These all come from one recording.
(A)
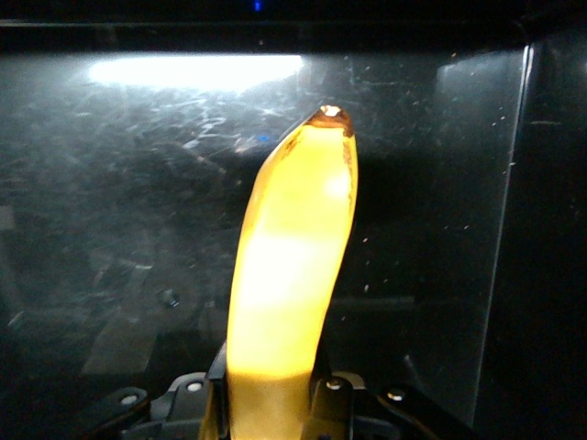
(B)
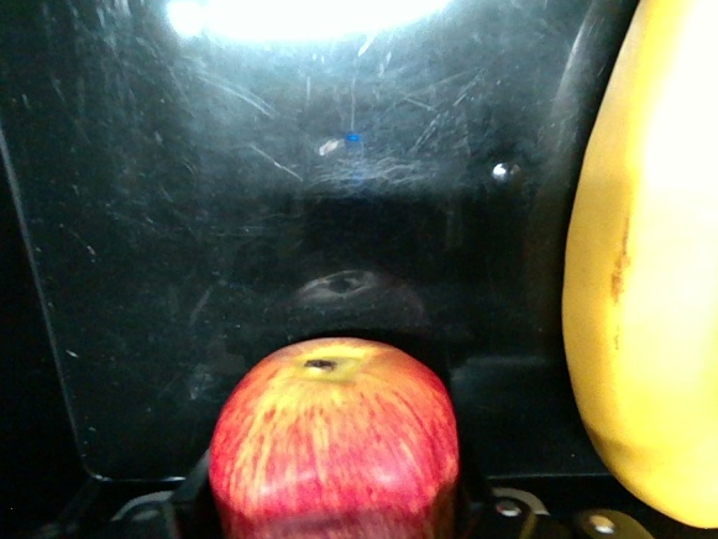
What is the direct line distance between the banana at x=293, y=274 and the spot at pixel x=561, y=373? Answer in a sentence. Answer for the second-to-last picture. The distance is about 0.113 m.
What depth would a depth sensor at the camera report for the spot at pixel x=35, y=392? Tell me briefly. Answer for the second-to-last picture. Roughly 0.168 m.
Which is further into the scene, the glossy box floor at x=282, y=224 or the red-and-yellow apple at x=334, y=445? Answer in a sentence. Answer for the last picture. The glossy box floor is deeper.
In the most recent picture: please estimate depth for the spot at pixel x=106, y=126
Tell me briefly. Depth: 0.141 m.
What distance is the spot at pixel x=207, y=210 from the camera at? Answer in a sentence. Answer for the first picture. The camera is 0.148 m from the spot at pixel x=207, y=210.
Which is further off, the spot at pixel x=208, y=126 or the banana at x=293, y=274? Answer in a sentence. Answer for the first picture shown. The spot at pixel x=208, y=126 is farther.
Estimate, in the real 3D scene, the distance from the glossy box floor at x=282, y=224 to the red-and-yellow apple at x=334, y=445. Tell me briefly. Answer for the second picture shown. Estimated: 0.069 m.
